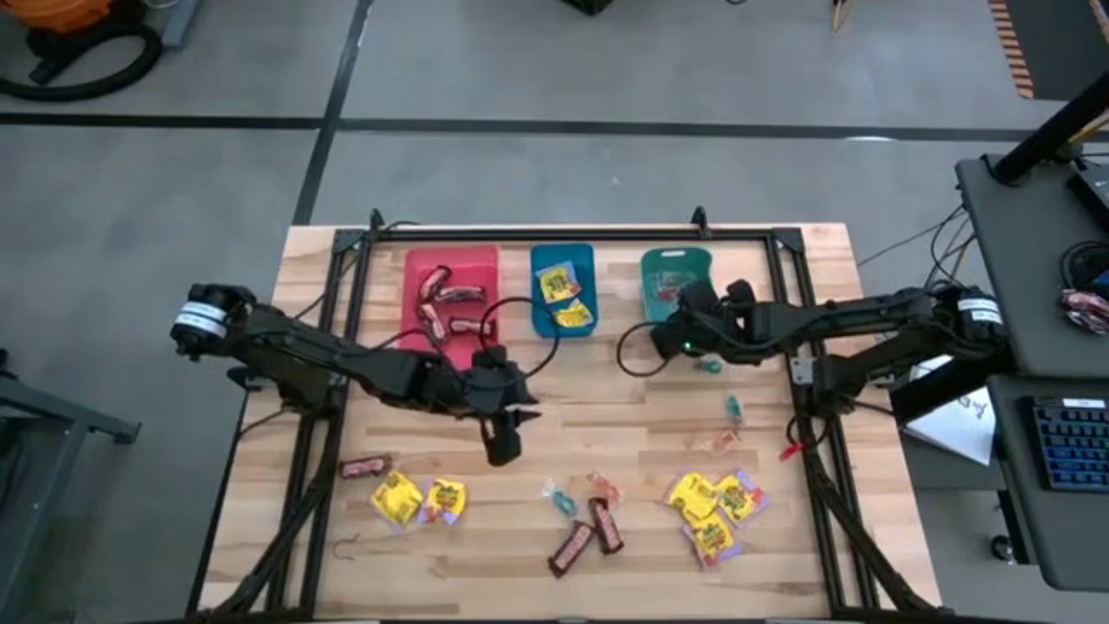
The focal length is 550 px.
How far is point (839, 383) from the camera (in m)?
0.88
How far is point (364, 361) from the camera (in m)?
0.73
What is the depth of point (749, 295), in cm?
92.5
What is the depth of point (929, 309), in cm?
66.8
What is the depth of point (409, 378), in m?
0.75
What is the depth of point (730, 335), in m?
0.80
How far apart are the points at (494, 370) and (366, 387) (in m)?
0.18
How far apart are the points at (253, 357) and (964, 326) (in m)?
0.94
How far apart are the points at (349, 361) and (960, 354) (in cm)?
77.2
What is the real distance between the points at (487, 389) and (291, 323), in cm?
25.9
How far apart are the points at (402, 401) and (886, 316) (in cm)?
63.1
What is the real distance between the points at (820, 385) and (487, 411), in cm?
54.1
